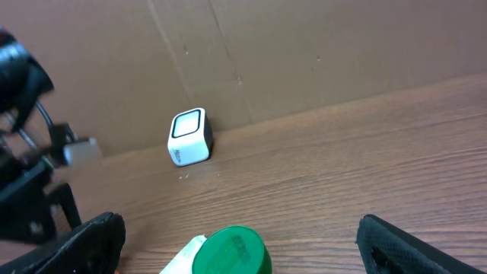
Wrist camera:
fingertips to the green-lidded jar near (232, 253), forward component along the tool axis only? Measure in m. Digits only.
0.076
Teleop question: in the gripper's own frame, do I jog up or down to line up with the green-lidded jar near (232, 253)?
down
